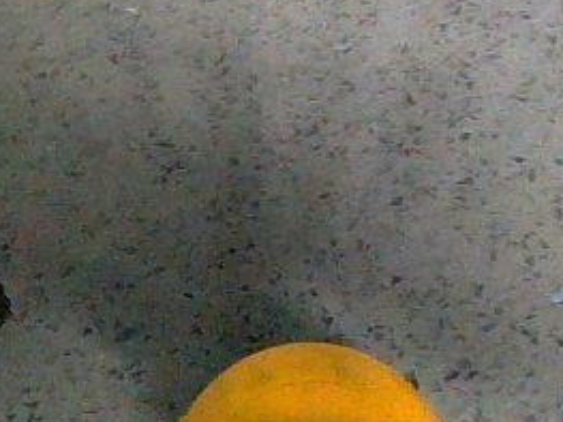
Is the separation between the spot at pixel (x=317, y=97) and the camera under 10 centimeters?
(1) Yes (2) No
(2)
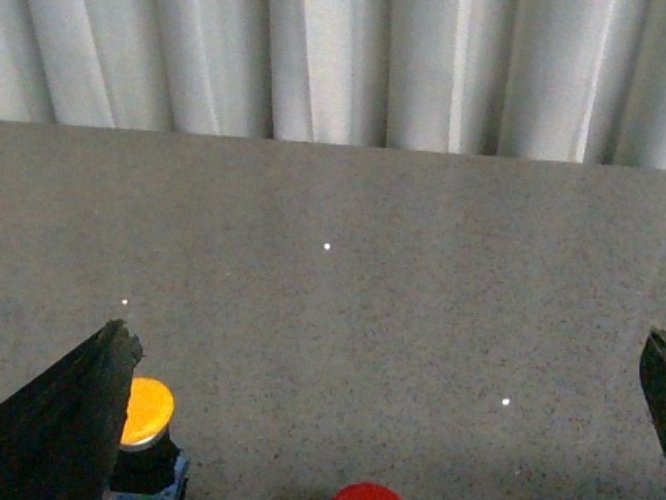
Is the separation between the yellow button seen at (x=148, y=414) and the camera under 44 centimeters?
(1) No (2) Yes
(2)
